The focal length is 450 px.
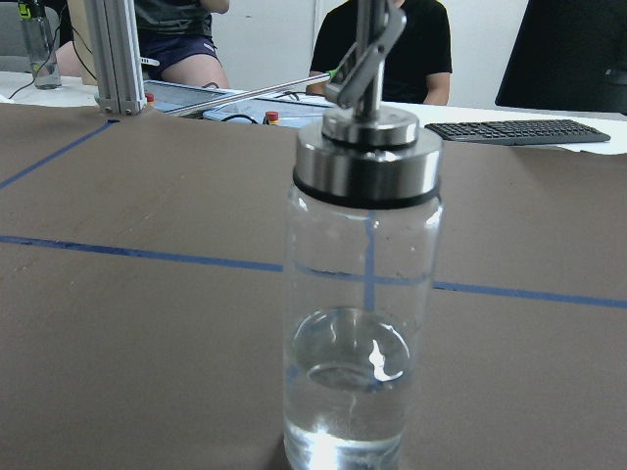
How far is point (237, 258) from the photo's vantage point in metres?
0.39

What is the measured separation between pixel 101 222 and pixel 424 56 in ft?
4.65

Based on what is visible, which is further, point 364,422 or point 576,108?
point 576,108

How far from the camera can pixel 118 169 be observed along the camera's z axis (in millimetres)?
534

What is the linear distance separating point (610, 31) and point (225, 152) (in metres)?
0.65

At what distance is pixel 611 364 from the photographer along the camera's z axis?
11.81 inches

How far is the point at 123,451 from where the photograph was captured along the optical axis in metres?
0.23

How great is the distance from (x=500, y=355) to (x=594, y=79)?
0.68 meters

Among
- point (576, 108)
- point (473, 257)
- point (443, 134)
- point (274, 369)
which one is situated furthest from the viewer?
point (443, 134)

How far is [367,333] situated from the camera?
0.546 ft

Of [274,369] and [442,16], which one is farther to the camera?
[442,16]

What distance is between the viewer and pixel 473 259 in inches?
16.00

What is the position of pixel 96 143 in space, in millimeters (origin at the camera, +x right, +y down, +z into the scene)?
(-293, -121, 609)

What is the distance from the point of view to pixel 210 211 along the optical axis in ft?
1.50

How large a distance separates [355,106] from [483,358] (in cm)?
21.9

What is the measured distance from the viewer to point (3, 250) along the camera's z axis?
374mm

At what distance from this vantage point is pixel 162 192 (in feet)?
1.60

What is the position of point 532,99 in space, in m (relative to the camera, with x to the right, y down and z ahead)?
(0.376, -0.232, 0.781)

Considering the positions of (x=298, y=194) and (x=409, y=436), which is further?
(x=409, y=436)

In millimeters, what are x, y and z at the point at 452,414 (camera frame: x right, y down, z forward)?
(78, 103, 257)

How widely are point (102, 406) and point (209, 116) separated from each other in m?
0.86

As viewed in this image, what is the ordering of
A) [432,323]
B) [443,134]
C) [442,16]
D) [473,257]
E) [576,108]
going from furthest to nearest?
[442,16], [443,134], [576,108], [473,257], [432,323]

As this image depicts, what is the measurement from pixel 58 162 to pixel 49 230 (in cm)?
17.6
